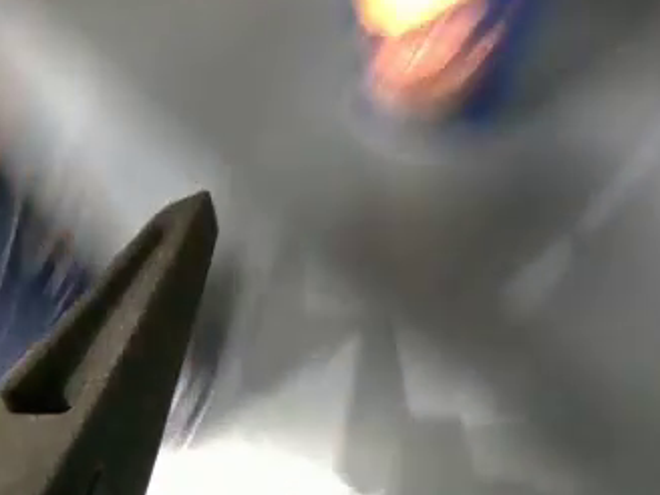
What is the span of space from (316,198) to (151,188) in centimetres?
7.3

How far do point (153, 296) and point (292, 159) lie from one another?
0.208m

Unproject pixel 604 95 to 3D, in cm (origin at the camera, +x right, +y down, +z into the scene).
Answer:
(12.6, -6.9, 28.3)

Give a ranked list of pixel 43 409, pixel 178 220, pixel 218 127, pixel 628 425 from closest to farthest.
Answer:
pixel 43 409, pixel 178 220, pixel 628 425, pixel 218 127

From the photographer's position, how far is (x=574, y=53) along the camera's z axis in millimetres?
293

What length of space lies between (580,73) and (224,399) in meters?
0.209

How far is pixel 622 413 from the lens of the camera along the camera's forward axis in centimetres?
22.7

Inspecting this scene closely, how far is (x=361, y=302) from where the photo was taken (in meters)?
0.259

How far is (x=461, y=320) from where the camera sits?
0.816ft

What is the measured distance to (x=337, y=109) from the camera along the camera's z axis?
0.310 meters

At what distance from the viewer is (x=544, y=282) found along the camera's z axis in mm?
252

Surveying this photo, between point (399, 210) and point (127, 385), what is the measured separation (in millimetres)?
199

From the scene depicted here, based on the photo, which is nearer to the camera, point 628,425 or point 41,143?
point 628,425

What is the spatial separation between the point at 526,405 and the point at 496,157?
0.351 feet

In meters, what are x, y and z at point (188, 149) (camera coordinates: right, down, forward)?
(-0.062, -0.044, 0.308)

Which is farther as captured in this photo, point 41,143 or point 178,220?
point 41,143

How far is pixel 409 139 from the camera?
0.963ft

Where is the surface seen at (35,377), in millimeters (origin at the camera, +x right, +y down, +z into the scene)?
(-34, 15, 84)

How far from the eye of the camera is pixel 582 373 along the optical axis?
0.235 m

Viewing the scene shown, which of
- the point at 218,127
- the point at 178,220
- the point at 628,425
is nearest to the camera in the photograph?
the point at 178,220

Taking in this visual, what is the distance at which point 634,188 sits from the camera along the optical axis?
0.866ft

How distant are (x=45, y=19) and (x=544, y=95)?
0.836 feet
